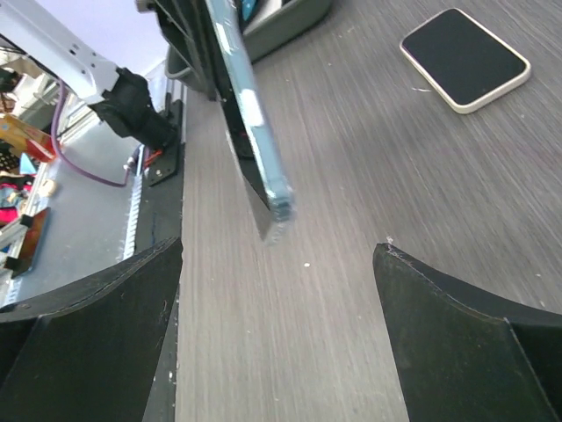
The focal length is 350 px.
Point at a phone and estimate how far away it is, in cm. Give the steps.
Position in the image: (471, 66)
Endpoints: (433, 88), (493, 34)
Span in pixels = sqrt((493 - 433)^2 + (88 - 34)^2) = 81 px
Real span ≈ 8.2 cm
Depth = focal length * real span / span in pixels = 350 * 8.2 / 81 = 35.4 cm
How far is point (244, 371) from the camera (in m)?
0.355
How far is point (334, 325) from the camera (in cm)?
32.6
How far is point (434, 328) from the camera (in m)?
0.091
